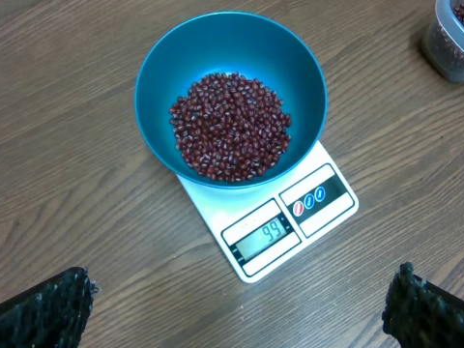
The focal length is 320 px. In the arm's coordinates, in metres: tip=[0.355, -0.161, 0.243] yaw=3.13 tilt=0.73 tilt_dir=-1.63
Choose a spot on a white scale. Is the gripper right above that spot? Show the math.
White scale: pixel (268, 218)
Going straight down, the gripper lands at: (233, 269)
Gap right in the image ≈ 0.035 m
Gap up in the image ≈ 0.051 m
Image right, in the arm's axes = (cos(yaw), sin(yaw)) = (cos(3.13), sin(3.13)) = (-1.000, 0.012)
Image up, in the arm's axes = (-sin(yaw), cos(yaw)) = (-0.012, -1.000)
Move = gap right × image right + gap up × image up = 0.035 × (-1.000, 0.012) + 0.051 × (-0.012, -1.000) = (-0.036, -0.051) m
Goal = tip + move = (0.355, -0.161) + (-0.036, -0.051) = (0.319, -0.212) m
Distance to move = √((-0.036)² + (-0.051)²) = 0.062 m
Lined up (within 0.02 m)? 0.062 ≥ 0.02, so no
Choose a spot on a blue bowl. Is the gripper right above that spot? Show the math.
Blue bowl: pixel (227, 43)
Going straight down, the gripper lands at: (233, 269)
Gap right in the image ≈ -0.011 m
Gap up in the image ≈ 0.222 m
Image right, in the arm's axes = (cos(yaw), sin(yaw)) = (cos(3.13), sin(3.13)) = (-1.000, 0.012)
Image up, in the arm's axes = (-sin(yaw), cos(yaw)) = (-0.012, -1.000)
Move = gap right × image right + gap up × image up = -0.011 × (-1.000, 0.012) + 0.222 × (-0.012, -1.000) = (0.008, -0.222) m
Goal = tip + move = (0.355, -0.161) + (0.008, -0.222) = (0.363, -0.383) m
Distance to move = √(0.008² + (-0.222)²) = 0.222 m
Lined up (within 0.02 m)? 0.222 ≥ 0.02, so no
